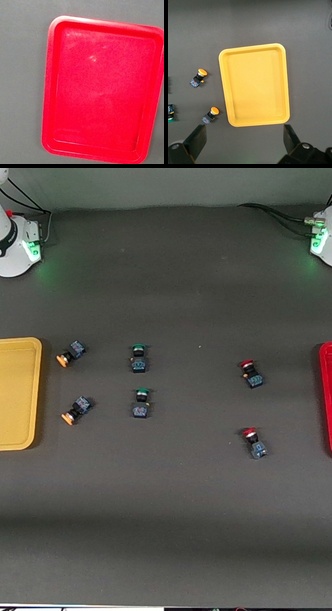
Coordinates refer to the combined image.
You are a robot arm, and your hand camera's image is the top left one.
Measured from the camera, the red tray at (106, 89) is 544 mm away.
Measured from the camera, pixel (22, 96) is 572 mm away.
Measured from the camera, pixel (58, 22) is 502 mm away.
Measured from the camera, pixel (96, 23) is 500 mm away.
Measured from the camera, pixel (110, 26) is 498 mm away.
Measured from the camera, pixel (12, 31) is 547 mm away.
